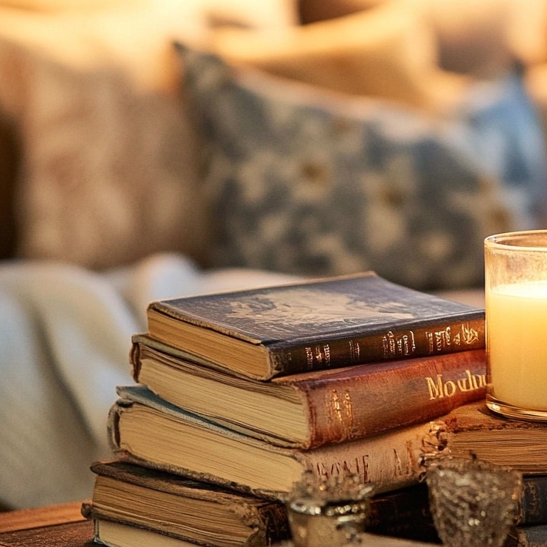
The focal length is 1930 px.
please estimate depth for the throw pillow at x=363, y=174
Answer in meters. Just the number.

1.98

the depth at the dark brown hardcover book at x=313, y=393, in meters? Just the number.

1.05

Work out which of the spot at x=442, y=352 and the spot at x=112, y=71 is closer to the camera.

spot at x=442, y=352

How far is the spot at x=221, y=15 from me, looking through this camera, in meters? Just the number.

2.26

